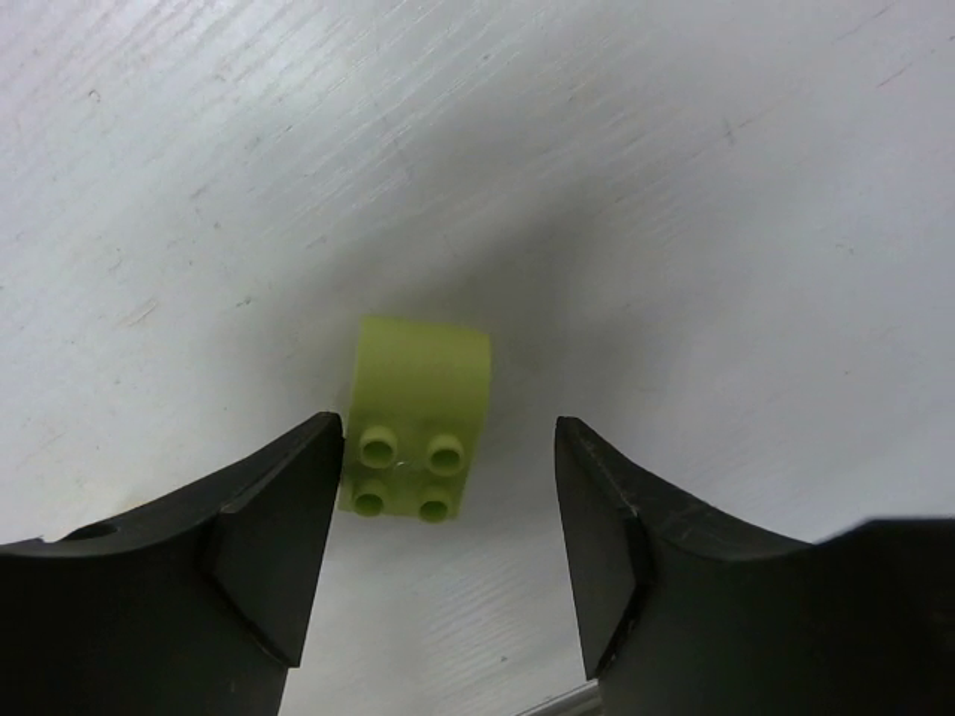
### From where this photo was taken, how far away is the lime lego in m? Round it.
0.13

